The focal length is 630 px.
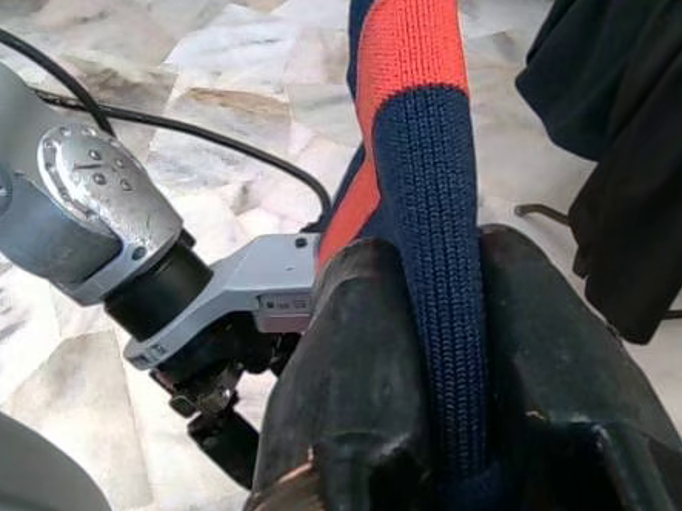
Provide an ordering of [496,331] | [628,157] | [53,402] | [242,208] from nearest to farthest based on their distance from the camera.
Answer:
1. [496,331]
2. [628,157]
3. [53,402]
4. [242,208]

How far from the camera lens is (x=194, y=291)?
0.289m

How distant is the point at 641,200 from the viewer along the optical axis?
61.7 cm

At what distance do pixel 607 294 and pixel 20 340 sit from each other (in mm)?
907

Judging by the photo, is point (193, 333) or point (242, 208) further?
point (242, 208)

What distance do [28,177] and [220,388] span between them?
12.1 centimetres

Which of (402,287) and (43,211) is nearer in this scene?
(402,287)

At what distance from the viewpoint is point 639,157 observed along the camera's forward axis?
621 mm

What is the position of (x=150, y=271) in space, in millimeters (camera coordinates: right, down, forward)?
(-85, 8, 285)

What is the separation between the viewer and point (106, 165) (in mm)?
282

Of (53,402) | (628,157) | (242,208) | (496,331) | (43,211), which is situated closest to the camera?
(496,331)

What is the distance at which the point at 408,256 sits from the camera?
0.228 feet

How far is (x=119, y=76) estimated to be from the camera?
1.588 m

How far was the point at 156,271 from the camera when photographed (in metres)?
0.285

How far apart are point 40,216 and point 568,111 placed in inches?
24.82

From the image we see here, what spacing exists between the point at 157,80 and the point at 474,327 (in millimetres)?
1653

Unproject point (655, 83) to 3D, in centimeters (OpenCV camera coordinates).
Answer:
(32.2, -17.6, 61.8)

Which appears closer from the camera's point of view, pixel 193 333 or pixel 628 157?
pixel 193 333

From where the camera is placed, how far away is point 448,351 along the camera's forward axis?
6.4 centimetres

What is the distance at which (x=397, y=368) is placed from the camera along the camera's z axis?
0.195 feet

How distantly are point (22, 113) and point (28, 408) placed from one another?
33.24 inches

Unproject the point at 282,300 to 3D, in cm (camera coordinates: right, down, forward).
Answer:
(-2.5, 2.0, 27.2)

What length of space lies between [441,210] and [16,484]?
1.348ft
